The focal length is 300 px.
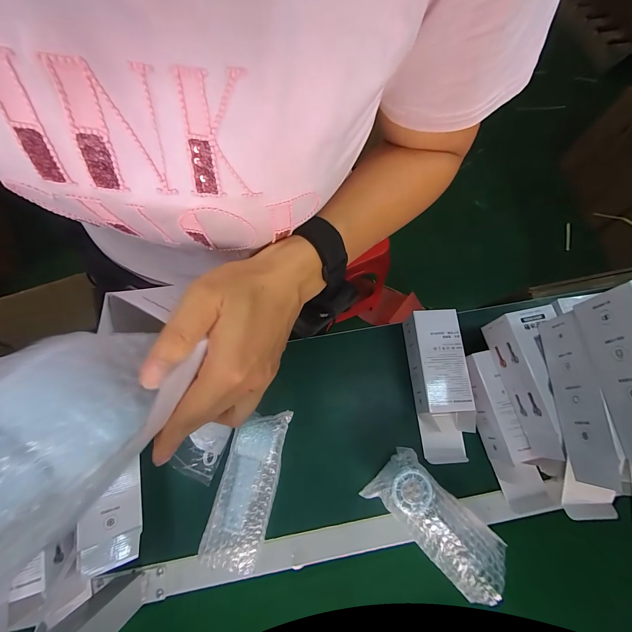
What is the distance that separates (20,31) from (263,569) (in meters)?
0.545

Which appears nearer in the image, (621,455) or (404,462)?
(621,455)

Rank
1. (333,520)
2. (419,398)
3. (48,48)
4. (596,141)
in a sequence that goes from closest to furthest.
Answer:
(48,48)
(419,398)
(333,520)
(596,141)

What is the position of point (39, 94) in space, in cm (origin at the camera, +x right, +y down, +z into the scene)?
(-11.7, -9.3, 12.7)

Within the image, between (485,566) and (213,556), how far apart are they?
1.164 feet

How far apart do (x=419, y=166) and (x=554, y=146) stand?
6.877 feet

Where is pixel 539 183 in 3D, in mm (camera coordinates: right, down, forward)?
(1333, -790, 1790)

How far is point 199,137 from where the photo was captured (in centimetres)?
14.9

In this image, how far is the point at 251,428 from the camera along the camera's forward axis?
17.35 inches

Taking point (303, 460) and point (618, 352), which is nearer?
point (618, 352)

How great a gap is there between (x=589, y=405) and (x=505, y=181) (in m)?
2.078

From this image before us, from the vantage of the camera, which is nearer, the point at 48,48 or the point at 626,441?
the point at 48,48

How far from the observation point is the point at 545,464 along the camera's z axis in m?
0.463

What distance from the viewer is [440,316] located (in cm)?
49.5

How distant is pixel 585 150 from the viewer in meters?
1.572

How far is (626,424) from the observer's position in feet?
0.959

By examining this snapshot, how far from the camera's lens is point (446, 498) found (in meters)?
0.418

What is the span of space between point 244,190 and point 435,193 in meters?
0.206

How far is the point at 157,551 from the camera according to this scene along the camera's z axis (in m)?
0.445

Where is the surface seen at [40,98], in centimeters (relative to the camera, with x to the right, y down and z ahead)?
(-11.7, -9.2, 12.7)

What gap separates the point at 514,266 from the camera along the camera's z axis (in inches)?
73.34

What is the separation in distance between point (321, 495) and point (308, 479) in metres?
0.038

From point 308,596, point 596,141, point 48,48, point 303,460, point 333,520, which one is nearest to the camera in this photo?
point 48,48
